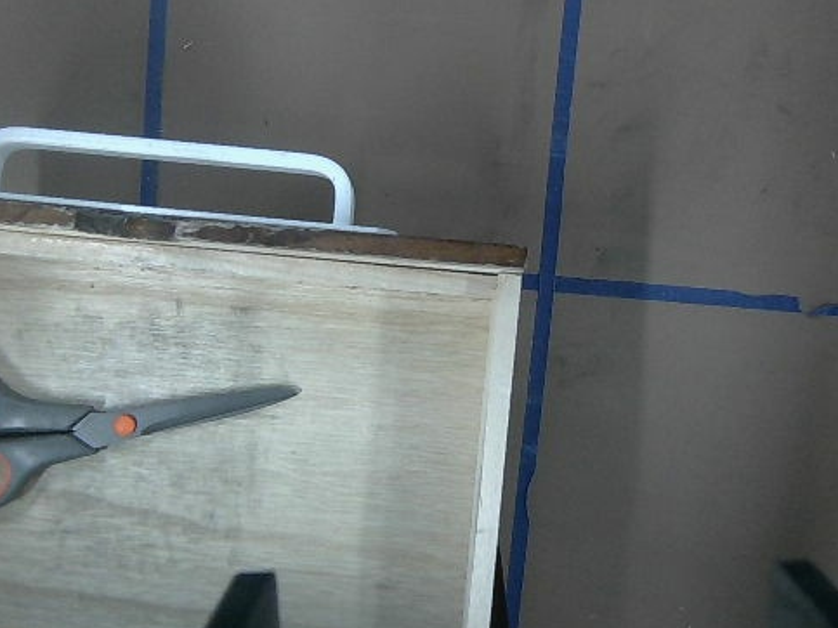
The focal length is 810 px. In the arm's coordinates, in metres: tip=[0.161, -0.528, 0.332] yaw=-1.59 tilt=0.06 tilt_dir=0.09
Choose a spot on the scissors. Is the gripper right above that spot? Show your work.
Scissors: pixel (0, 436)
Spot straight below the gripper: (494, 412)
Offset right in the image ~ -0.227 m
Offset up in the image ~ -0.014 m
Image right, in the arm's axes = (cos(yaw), sin(yaw)) = (cos(-1.59), sin(-1.59)) = (-0.019, -1.000)
Image up, in the arm's axes = (-sin(yaw), cos(yaw)) = (1.000, -0.019)
Move = offset right * image right + offset up * image up = -0.227 * (-0.019, -1.000) + (-0.014) * (1.000, -0.019) = (-0.010, 0.227) m
Goal = tip + move = (0.161, -0.528) + (-0.010, 0.227) = (0.151, -0.301) m
Distance to move = sqrt((-0.010)**2 + 0.227**2) = 0.227 m
Lined up (within 0.02 m)? 0.227 >= 0.02, so no
